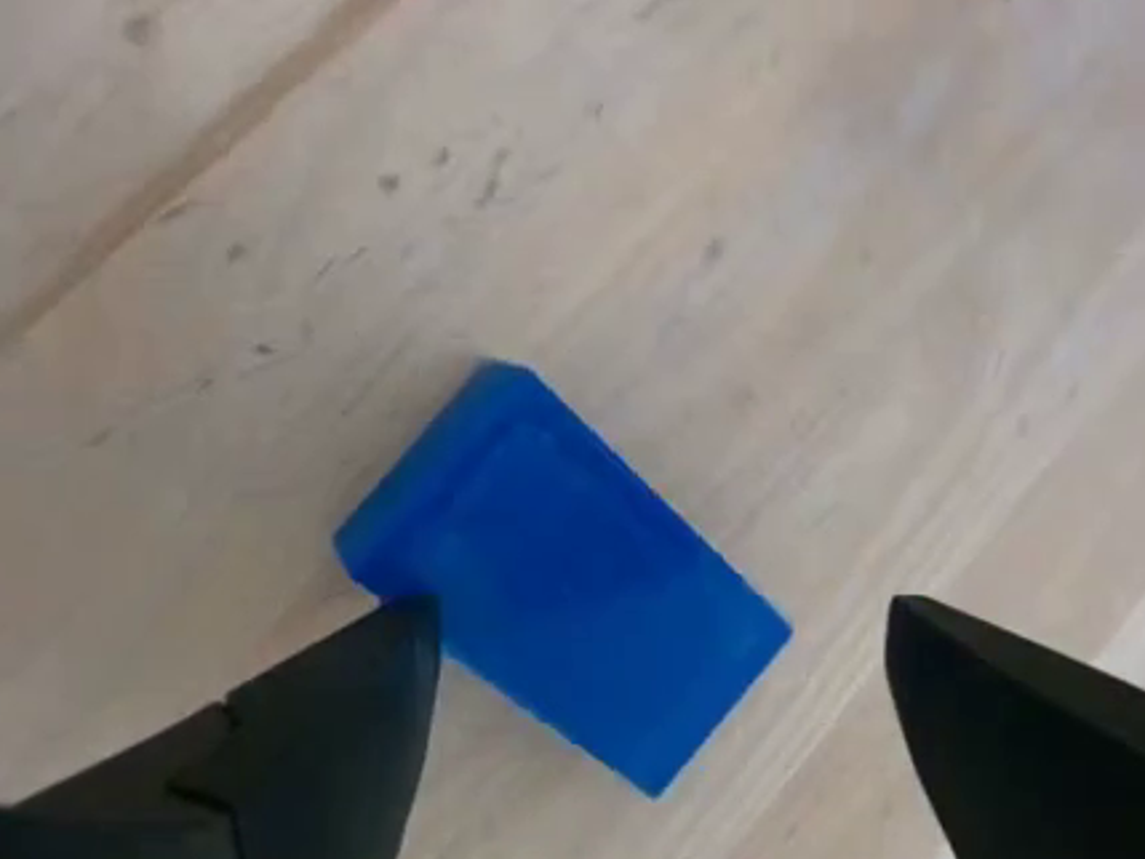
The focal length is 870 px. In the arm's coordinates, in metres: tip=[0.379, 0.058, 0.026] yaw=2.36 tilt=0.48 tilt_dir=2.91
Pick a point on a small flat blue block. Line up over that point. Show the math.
Small flat blue block: at (569, 577)
Going straight down, the gripper lands at: (608, 605)
Error right in the picture ≈ -0.006 m
Error up in the picture ≈ 0.004 m
Picture right, in the arm's axes = (cos(yaw), sin(yaw)) = (cos(2.36), sin(2.36)) = (-0.710, 0.704)
Picture up, in the arm's axes = (-sin(yaw), cos(yaw)) = (-0.704, -0.710)
Move = error right × picture right + error up × picture up = -0.006 × (-0.710, 0.704) + 0.004 × (-0.704, -0.710) = (0.001, -0.007) m
New position = tip + move = (0.379, 0.058) + (0.001, -0.007) = (0.380, 0.051) m
Length of the move = √(0.001² + (-0.007)²) = 0.007 m
Already lined up (within 0.02 m)? 0.007 < 0.02, so yes
